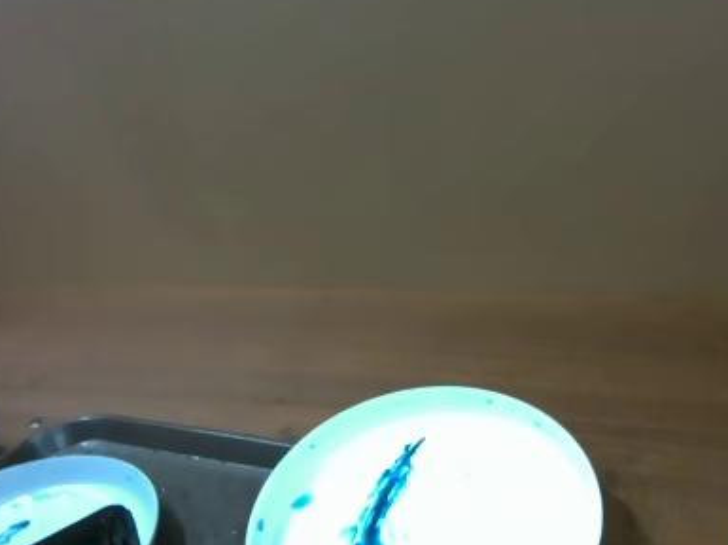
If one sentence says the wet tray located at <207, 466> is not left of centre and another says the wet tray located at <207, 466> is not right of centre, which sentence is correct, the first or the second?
The second.
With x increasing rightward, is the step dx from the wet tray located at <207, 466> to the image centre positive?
Yes.
